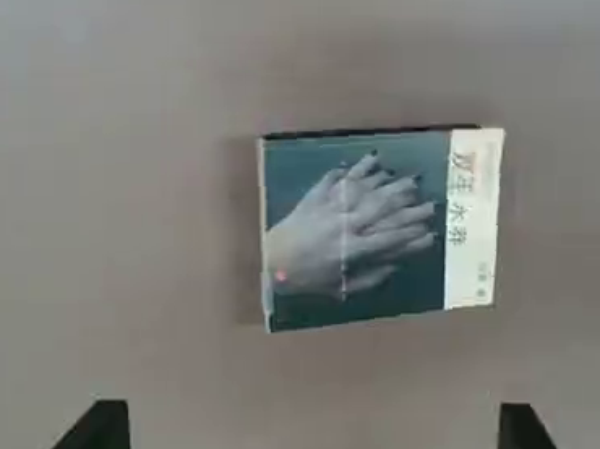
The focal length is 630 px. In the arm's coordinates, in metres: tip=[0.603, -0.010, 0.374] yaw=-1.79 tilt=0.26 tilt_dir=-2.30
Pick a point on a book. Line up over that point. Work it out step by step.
Book: at (378, 216)
Spot straight below the gripper: (241, 157)
Error right in the image ~ 0.109 m
Error up in the image ~ -0.052 m
Image right, in the arm's axes = (cos(yaw), sin(yaw)) = (cos(-1.79), sin(-1.79)) = (-0.217, -0.976)
Image up, in the arm's axes = (-sin(yaw), cos(yaw)) = (0.976, -0.217)
Move = error right * image right + error up * image up = 0.109 * (-0.217, -0.976) + (-0.052) * (0.976, -0.217) = (-0.074, -0.095) m
Target = tip + move = (0.603, -0.010) + (-0.074, -0.095) = (0.529, -0.105) m
Distance to move = sqrt((-0.074)**2 + (-0.095)**2) = 0.120 m
Already lined up (within 0.02 m)? 0.120 >= 0.02, so no
